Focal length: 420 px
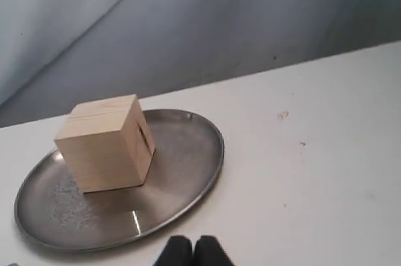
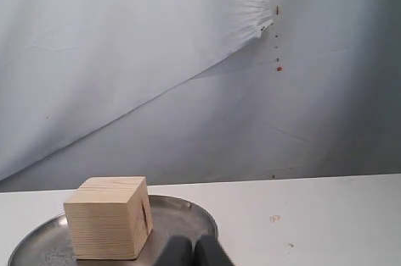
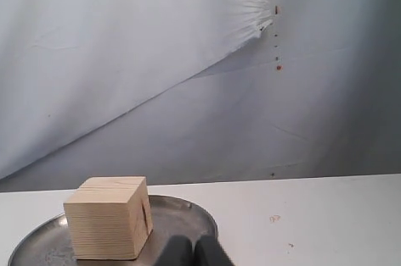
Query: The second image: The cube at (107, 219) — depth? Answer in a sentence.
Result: The cube at (107, 219) sits 491 mm from the camera.
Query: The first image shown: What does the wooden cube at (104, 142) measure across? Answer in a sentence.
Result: The breadth of the wooden cube at (104, 142) is about 115 mm.
